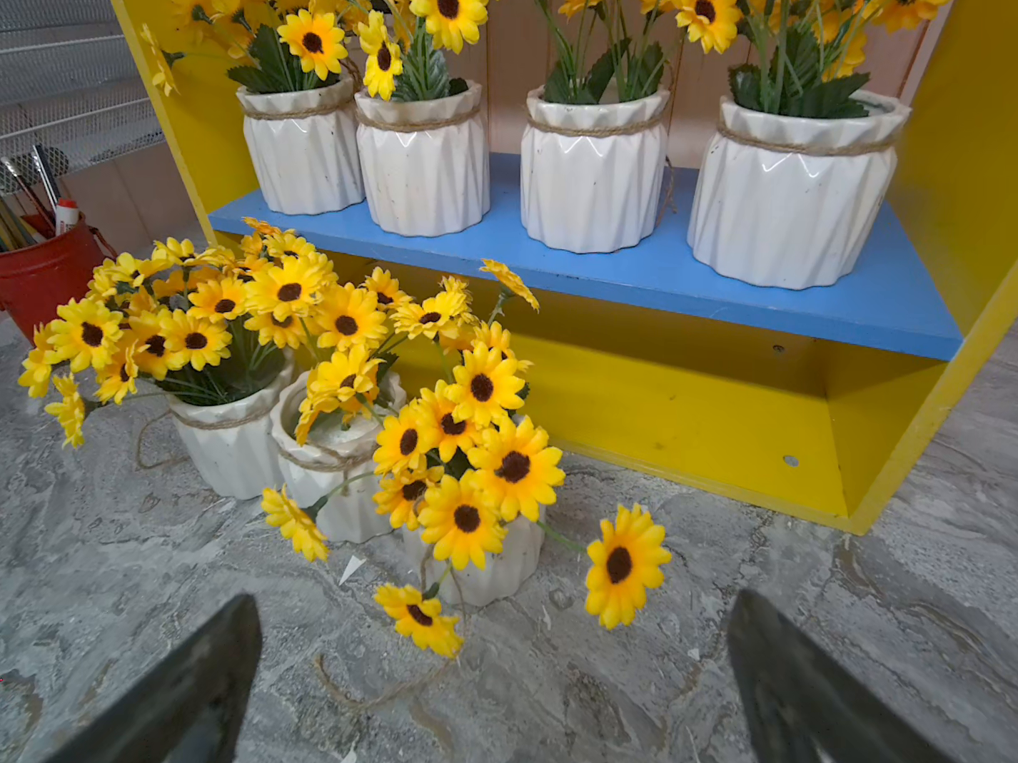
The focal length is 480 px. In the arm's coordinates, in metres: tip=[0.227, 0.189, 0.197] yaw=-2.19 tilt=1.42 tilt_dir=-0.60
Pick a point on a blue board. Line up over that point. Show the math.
Blue board: pixel (884, 310)
Spot straight below the gripper: below the picture
Offset right in the picture ≈ 0.198 m
Offset up in the picture ≈ 0.169 m
Picture right, in the arm's axes = (cos(yaw), sin(yaw)) = (cos(-2.19), sin(-2.19)) = (-0.580, -0.814)
Picture up, in the arm's axes = (-sin(yaw), cos(yaw)) = (0.814, -0.580)
Move = offset right × picture right + offset up × picture up = 0.198 × (-0.580, -0.814) + 0.169 × (0.814, -0.580) = (0.023, -0.259) m
Target = tip + move = (0.227, 0.189) + (0.023, -0.259) = (0.250, -0.070) m
Distance to move = √(0.023² + (-0.259)²) = 0.260 m
Lined up already (within 0.02 m)? 0.260 ≥ 0.02, so no
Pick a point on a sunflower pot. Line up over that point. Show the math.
Sunflower pot: pixel (794, 177)
Spot straight below the gripper: below the picture
Offset right in the picture ≈ 0.147 m
Offset up in the picture ≈ 0.195 m
Picture right, in the arm's axes = (cos(yaw), sin(yaw)) = (cos(-2.19), sin(-2.19)) = (-0.580, -0.814)
Picture up, in the arm's axes = (-sin(yaw), cos(yaw)) = (0.814, -0.580)
Move = offset right × picture right + offset up × picture up = 0.147 × (-0.580, -0.814) + 0.195 × (0.814, -0.580) = (0.073, -0.233) m
Target = tip + move = (0.227, 0.189) + (0.073, -0.233) = (0.300, -0.044) m
Distance to move = √(0.073² + (-0.233)²) = 0.244 m
Lined up already (within 0.02 m)? 0.244 ≥ 0.02, so no
